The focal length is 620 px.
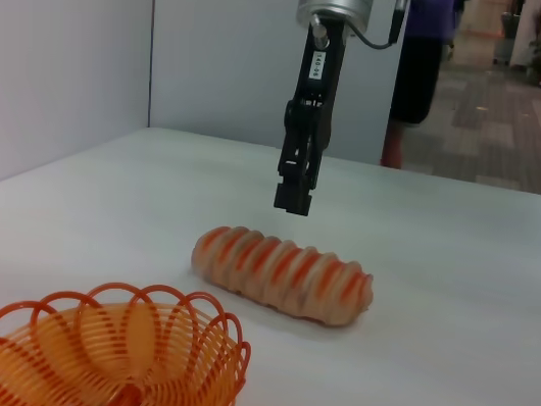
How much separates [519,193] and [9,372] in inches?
25.56

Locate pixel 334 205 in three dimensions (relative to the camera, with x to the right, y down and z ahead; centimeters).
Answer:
(6.9, 0.3, 67.5)

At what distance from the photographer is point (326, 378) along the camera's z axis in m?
0.380

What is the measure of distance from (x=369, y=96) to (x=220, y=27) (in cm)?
24.5

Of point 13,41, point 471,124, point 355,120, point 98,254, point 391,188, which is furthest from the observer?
point 471,124

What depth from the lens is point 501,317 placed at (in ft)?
1.564

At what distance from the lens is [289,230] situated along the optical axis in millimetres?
596

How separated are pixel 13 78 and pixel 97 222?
0.189 meters

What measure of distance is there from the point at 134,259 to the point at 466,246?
31.4 centimetres

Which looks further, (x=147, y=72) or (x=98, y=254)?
(x=147, y=72)

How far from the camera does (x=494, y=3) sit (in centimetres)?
463.9

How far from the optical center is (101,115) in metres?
0.800

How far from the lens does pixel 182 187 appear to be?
0.686 metres

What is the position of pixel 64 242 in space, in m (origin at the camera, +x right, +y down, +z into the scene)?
(-0.173, 0.033, 0.522)

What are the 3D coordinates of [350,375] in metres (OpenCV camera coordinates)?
(0.049, 0.106, 0.386)

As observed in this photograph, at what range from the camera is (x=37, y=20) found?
64.8cm

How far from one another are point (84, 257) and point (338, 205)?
0.946ft

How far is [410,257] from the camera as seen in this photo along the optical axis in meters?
0.564

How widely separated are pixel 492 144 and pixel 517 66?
73.55 inches

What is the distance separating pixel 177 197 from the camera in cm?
65.2

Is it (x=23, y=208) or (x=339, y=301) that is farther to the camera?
(x=23, y=208)

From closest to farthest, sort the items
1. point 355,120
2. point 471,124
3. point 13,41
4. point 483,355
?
point 483,355, point 13,41, point 355,120, point 471,124

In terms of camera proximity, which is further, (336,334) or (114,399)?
(336,334)
